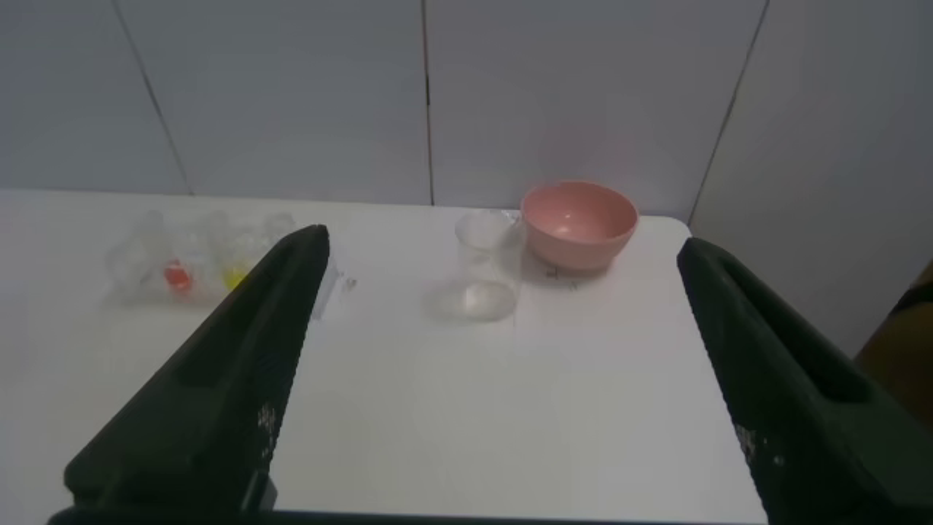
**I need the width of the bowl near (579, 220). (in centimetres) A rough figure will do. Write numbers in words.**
fourteen centimetres

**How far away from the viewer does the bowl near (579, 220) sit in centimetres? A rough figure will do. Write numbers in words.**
sixty-five centimetres

